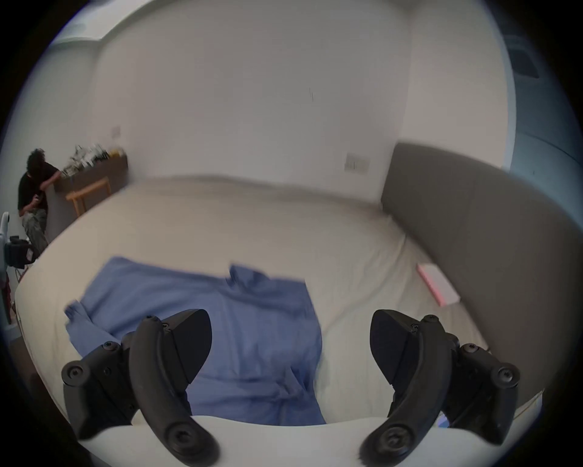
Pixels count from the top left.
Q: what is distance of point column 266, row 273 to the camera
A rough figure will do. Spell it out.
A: forty-nine centimetres
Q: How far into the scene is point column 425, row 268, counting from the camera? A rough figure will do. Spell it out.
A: sixty centimetres
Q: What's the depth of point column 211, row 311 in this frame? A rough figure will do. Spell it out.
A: thirty-six centimetres
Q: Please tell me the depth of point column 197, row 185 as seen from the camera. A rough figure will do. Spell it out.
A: one hundred four centimetres
